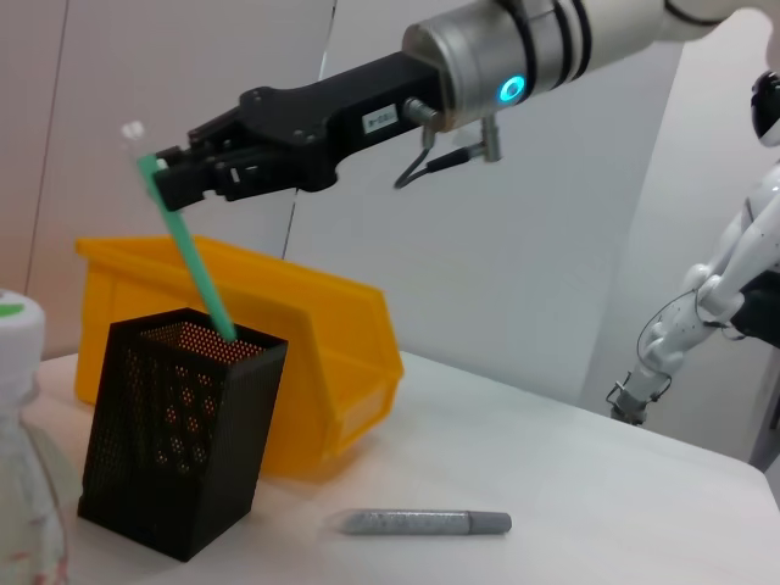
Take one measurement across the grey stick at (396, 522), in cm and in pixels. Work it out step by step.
Real size ≈ 12.1 cm
Opposite edges: (333, 522), (511, 522)
Apparent size = 511 - 333 = 178 px
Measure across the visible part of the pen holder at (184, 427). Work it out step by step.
Real size ≈ 9.7 cm
Opposite edges: (93, 414), (263, 452)
Apparent size = √((263 - 93)² + (452 - 414)²) = 174 px
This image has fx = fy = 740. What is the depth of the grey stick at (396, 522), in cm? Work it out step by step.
Depth = focal length · real size / apparent size = 740 · 12.1 / 178 = 50.3 cm
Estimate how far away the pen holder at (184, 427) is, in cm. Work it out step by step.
Depth = focal length · real size / apparent size = 740 · 9.7 / 174 = 41.3 cm
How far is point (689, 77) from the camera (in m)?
2.312
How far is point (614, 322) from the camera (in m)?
2.485
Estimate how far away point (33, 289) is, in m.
0.590
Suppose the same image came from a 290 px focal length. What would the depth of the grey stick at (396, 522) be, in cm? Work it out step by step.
Depth = focal length · real size / apparent size = 290 · 12.1 / 178 = 19.7 cm
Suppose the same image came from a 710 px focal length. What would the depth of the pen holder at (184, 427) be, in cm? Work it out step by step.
Depth = focal length · real size / apparent size = 710 · 9.7 / 174 = 39.6 cm
